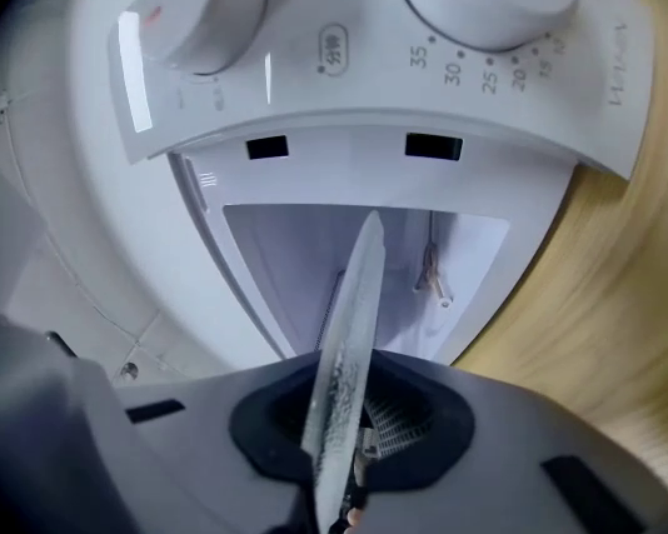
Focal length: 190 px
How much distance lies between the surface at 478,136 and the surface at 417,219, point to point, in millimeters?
293
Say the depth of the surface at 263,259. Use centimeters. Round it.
17
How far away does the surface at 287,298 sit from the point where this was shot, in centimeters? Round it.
23
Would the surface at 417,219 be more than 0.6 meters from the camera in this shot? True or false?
false
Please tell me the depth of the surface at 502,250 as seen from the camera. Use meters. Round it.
0.09
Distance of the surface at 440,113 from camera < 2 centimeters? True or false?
false
